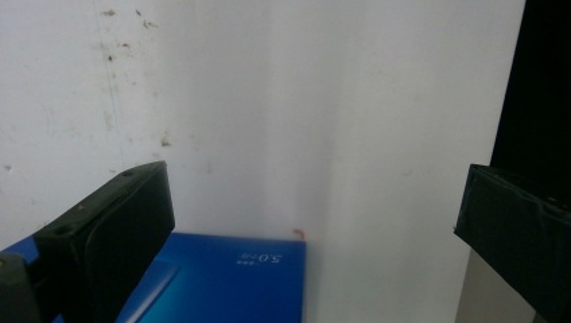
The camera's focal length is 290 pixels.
How much larger is the depth of the spot at <129, 69> than that of the spot at <287, 303>? I need it in cm.
3.8 cm
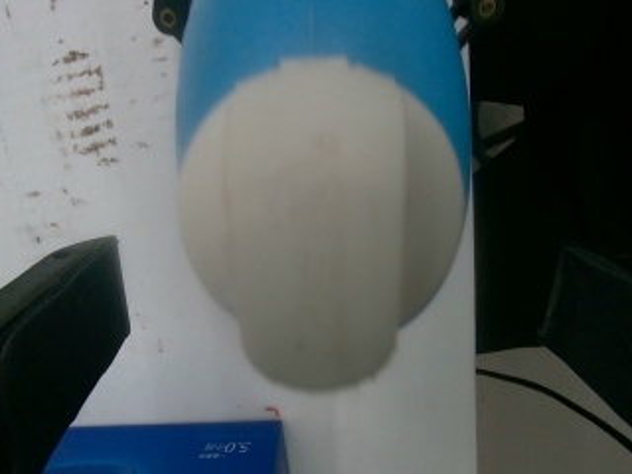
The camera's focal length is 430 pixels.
How much larger is the depth of the spot at <99, 435> than that of the spot at <569, 322>? I need it in cm.
22.3 cm
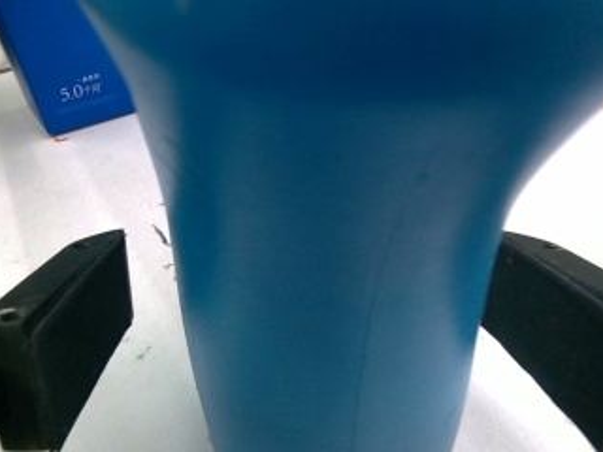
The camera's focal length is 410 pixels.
How much larger is the depth of the spot at <114, 138> than that of the spot at <17, 217>? I need it in cm.
7.8 cm
